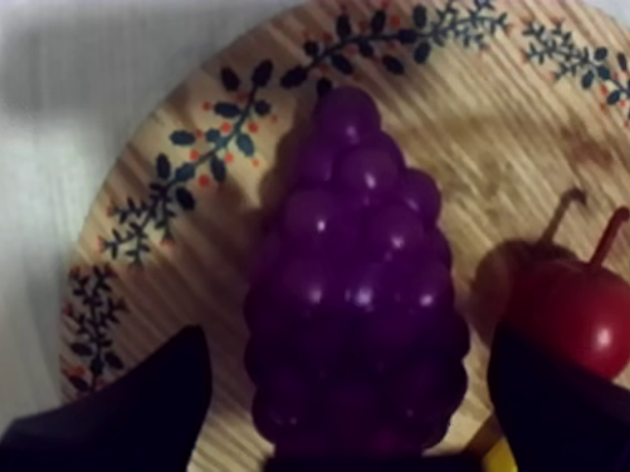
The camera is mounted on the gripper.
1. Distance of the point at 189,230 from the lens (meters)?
0.156 meters.
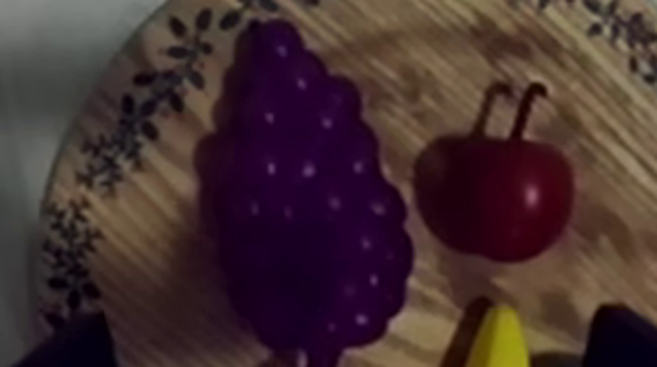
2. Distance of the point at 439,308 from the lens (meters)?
0.320 meters.
